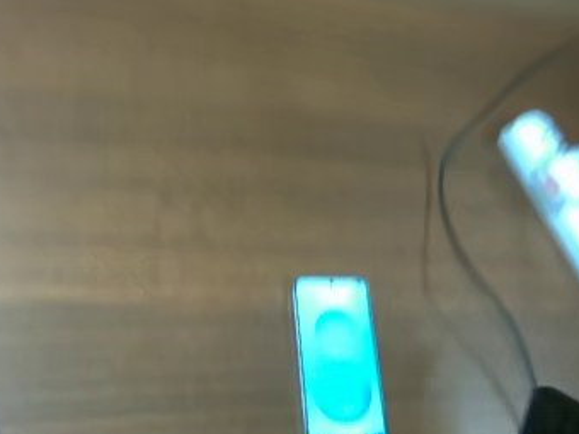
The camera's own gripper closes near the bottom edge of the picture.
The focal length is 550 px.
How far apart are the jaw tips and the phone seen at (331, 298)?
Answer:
About 393 mm.
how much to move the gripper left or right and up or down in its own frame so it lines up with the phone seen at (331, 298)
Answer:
Right by 60 mm / down by 199 mm.
